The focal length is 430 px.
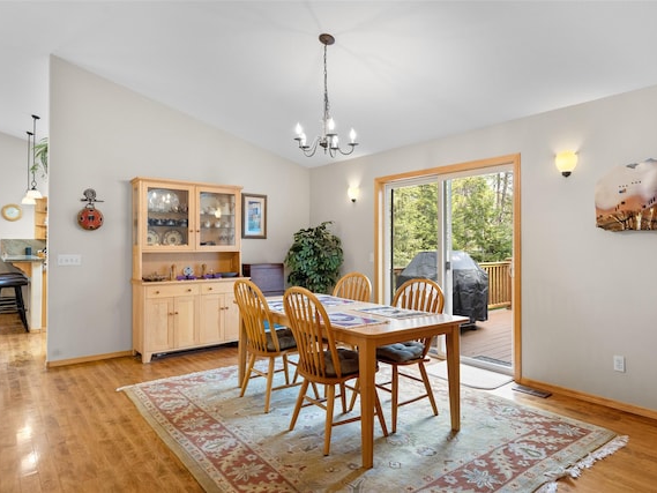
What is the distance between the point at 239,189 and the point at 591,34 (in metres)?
3.82

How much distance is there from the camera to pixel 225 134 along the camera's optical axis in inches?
215

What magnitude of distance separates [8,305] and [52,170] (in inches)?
162

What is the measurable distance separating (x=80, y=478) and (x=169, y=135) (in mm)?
3755

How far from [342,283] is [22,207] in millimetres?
6369

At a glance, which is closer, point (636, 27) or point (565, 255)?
point (636, 27)

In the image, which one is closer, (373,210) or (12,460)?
(12,460)

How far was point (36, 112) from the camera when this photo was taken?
5.95 metres

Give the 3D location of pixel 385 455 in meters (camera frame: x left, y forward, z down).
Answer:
(-0.33, 2.49, 1.20)

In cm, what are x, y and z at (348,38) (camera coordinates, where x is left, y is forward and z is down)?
(-14, 316, -152)

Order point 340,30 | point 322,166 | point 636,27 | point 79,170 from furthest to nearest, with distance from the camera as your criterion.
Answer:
point 322,166
point 79,170
point 340,30
point 636,27

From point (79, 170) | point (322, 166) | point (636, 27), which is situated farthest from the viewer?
point (322, 166)

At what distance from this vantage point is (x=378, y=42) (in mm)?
3117

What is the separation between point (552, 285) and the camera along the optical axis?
3565 mm

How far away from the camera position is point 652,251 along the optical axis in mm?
3005

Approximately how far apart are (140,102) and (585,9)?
14.1 feet

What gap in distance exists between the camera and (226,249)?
17.0ft

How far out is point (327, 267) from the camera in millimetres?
5579

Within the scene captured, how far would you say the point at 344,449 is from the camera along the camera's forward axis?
2.56 m

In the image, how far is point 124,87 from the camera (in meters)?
4.73

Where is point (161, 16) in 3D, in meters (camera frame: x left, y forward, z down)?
(1.28, 3.35, -1.76)

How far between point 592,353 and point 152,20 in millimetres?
4292
